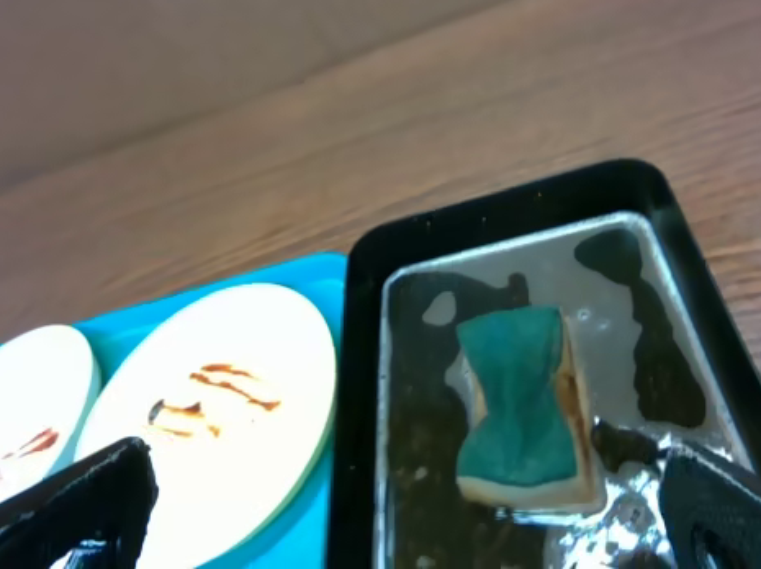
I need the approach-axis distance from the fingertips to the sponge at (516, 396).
13.1 cm forward.
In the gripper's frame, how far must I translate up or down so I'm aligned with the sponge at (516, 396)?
It's 8.5 cm down in the gripper's frame.
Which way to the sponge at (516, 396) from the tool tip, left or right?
Going by the photo, right.
